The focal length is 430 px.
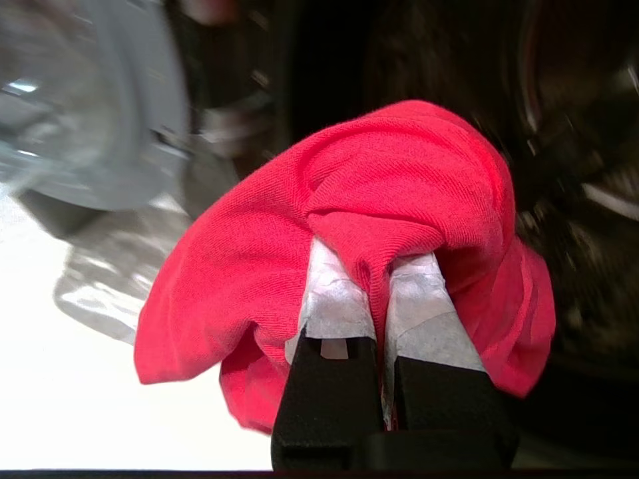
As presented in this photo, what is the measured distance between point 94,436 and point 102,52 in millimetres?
696

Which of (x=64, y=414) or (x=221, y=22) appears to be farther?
(x=64, y=414)

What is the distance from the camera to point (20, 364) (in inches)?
33.96

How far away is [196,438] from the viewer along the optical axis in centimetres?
78.8

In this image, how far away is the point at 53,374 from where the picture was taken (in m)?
0.852

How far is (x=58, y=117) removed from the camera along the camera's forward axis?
413 mm

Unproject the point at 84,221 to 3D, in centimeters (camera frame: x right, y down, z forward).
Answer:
(-49.2, -3.8, 92.0)

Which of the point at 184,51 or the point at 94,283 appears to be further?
the point at 94,283

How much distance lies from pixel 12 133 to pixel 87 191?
119 millimetres

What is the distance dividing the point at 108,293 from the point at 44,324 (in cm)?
13.4

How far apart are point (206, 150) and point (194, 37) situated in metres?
0.111

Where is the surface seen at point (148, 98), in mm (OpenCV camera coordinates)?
(-158, -131, 405)

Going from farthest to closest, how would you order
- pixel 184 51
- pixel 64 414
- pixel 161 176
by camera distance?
pixel 64 414
pixel 161 176
pixel 184 51

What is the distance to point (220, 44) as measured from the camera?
38.5 cm

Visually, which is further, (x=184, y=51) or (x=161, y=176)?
(x=161, y=176)

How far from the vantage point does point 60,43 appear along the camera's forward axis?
1.205 feet

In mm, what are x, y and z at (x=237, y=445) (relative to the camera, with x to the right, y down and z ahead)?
(-147, 370, 781)

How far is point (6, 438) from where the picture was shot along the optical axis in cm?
78.7

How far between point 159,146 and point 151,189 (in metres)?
0.073

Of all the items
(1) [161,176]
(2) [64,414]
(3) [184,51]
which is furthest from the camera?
(2) [64,414]

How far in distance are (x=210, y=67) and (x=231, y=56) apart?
0.024 m

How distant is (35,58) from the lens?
0.374 meters

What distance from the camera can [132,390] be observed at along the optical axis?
83.2 cm
